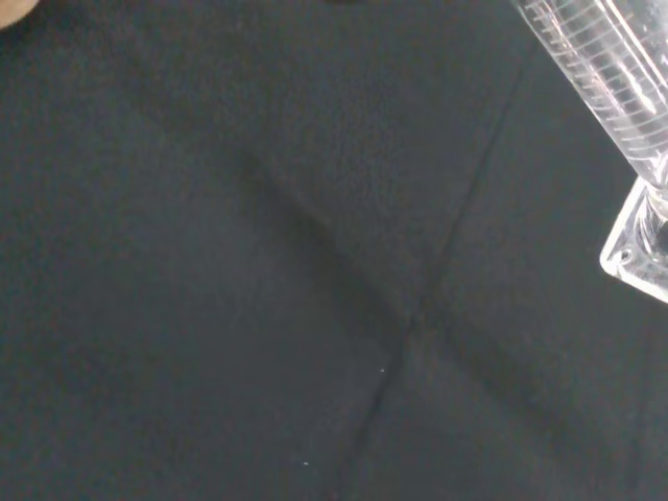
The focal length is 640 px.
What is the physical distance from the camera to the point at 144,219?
0.244 m

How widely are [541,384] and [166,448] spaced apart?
240mm

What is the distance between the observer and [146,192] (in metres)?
0.247

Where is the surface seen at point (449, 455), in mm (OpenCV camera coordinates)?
(56, 103, 321)

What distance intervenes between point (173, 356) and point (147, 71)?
115 millimetres

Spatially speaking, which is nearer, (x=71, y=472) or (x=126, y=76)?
(x=71, y=472)

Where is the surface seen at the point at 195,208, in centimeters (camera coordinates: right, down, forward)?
(-5.7, -1.8, 26.0)

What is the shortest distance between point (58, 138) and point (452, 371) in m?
0.219

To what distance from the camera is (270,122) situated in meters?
0.295

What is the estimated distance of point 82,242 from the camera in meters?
0.228

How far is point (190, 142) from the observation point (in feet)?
0.869

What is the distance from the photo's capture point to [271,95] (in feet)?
0.980

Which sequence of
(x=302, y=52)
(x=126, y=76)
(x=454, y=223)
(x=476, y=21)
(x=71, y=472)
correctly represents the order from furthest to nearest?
1. (x=476, y=21)
2. (x=454, y=223)
3. (x=302, y=52)
4. (x=126, y=76)
5. (x=71, y=472)

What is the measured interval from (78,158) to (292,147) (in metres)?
0.100

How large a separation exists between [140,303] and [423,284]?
15.6 centimetres

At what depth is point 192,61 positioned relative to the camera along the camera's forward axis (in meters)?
0.274

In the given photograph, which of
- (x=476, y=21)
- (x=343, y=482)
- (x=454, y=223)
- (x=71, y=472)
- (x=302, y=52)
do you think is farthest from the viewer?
(x=476, y=21)

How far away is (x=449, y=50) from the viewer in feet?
1.309

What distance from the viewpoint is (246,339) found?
26.2 centimetres

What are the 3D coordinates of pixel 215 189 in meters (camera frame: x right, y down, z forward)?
(-0.051, -0.026, 0.268)

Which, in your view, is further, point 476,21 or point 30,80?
point 476,21

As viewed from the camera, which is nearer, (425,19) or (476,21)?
(425,19)

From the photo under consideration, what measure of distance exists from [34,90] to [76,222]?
49 millimetres
